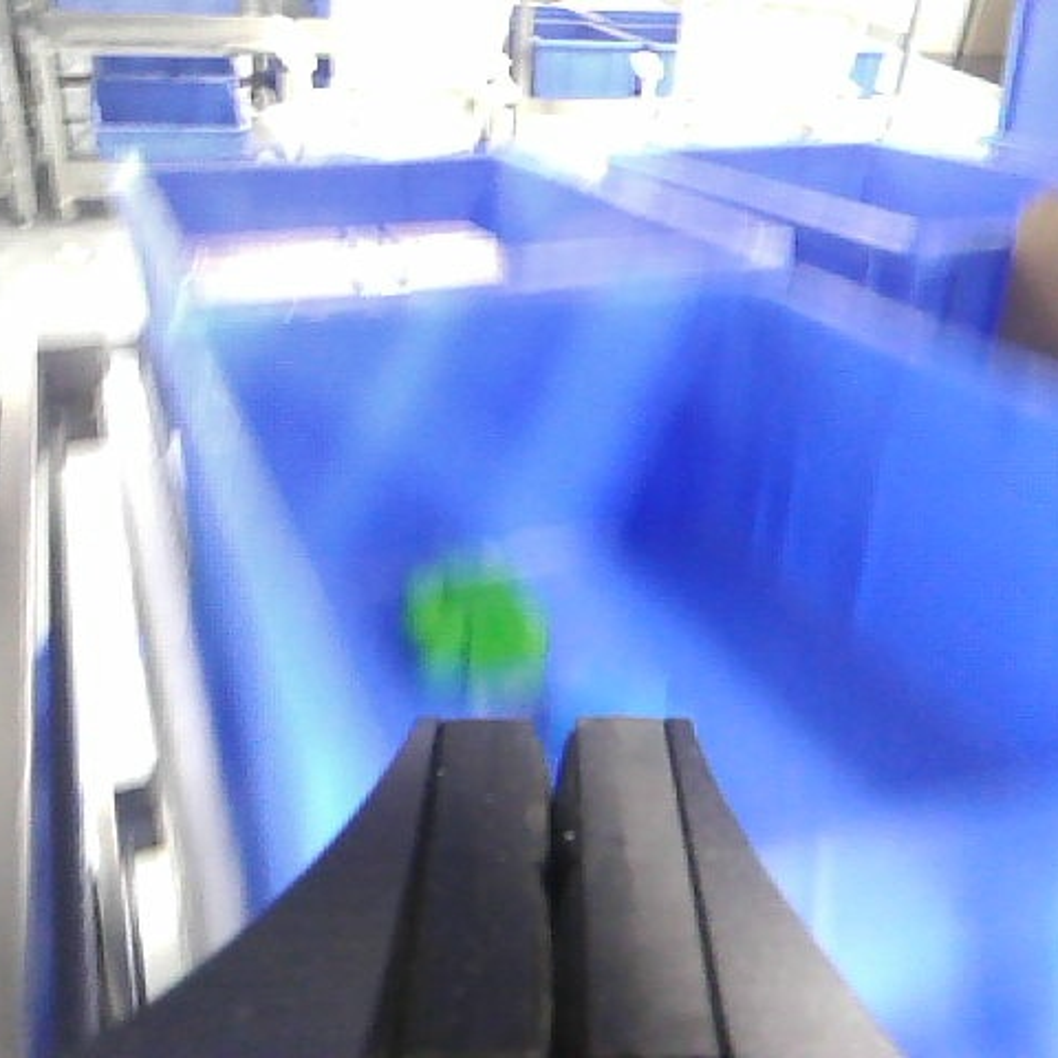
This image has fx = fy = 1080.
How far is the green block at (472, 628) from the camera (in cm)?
54.4
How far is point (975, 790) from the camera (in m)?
0.458
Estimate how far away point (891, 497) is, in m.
0.515
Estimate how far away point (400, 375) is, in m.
0.549
